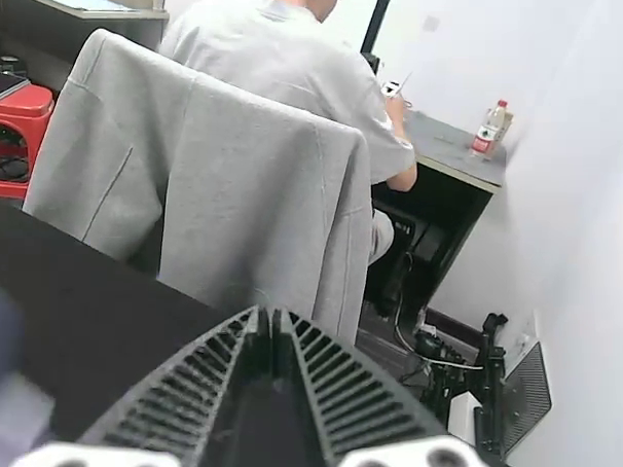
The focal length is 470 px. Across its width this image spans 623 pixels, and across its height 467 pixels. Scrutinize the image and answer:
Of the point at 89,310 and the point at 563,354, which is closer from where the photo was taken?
the point at 89,310

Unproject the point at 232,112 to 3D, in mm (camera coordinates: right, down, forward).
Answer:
(-113, -173, 664)

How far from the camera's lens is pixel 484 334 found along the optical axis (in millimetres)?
1808

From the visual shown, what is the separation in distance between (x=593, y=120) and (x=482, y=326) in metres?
0.840

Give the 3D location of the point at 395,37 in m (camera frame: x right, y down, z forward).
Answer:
(0.312, -0.731, 1.754)

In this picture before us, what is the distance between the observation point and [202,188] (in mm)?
718

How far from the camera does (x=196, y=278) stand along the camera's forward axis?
2.567 ft

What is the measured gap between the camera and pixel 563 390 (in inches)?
47.39

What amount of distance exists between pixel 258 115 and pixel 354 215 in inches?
8.19

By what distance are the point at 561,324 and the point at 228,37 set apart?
118.8 cm

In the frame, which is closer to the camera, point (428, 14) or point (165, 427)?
point (165, 427)

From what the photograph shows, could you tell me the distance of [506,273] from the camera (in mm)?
1781

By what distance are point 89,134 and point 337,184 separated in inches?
16.20

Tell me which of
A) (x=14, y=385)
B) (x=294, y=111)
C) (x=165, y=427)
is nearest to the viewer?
(x=165, y=427)

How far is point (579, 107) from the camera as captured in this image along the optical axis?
1.554 metres

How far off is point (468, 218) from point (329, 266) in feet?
3.543

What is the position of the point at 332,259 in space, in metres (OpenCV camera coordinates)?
(0.034, 0.042, 0.747)

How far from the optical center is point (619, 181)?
132.4cm

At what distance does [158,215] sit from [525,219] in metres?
1.366

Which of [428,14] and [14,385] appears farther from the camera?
[428,14]

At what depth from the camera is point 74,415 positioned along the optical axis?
433 mm

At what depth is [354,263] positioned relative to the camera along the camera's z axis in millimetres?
763

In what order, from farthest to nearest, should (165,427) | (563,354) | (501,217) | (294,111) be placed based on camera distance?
1. (501,217)
2. (563,354)
3. (294,111)
4. (165,427)
